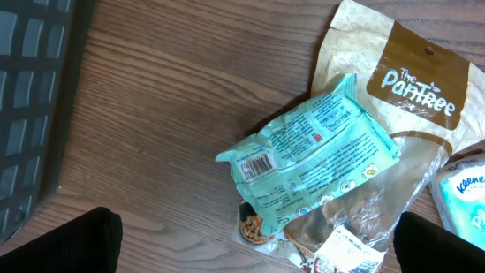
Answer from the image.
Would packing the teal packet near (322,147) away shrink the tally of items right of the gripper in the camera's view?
yes

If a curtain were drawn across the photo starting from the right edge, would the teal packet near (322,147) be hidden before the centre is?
yes

